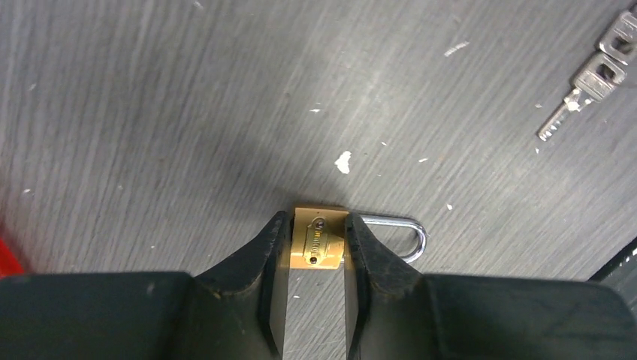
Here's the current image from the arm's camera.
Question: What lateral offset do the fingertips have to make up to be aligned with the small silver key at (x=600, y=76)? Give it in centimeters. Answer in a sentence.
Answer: To line the gripper up with the small silver key at (x=600, y=76), it needs to move 12.6cm to the right.

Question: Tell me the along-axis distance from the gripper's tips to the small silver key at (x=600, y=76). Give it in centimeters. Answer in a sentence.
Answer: The small silver key at (x=600, y=76) lies ahead of the gripper tips, along the gripper axis, by 4.3cm.

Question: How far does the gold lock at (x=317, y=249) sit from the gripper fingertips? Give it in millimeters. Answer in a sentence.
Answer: The gold lock at (x=317, y=249) lies roughly 13mm from the fingertips.

